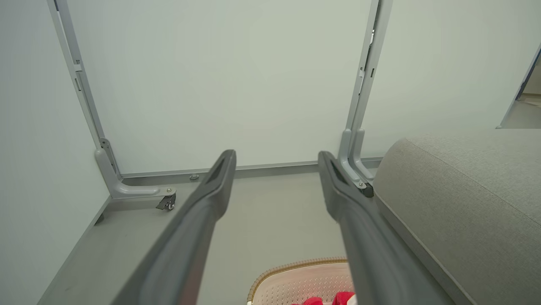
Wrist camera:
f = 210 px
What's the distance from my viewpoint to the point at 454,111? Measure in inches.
I'd estimate 38.8 inches.
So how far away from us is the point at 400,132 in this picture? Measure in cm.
I'd say 97.8 centimeters.
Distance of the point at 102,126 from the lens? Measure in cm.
Close to 69.7 centimeters.
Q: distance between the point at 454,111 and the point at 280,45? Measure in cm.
That's roughly 92.6 centimeters.
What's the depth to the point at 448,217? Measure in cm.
46.5 centimeters or so.
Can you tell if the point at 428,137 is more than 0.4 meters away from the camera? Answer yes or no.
Yes.
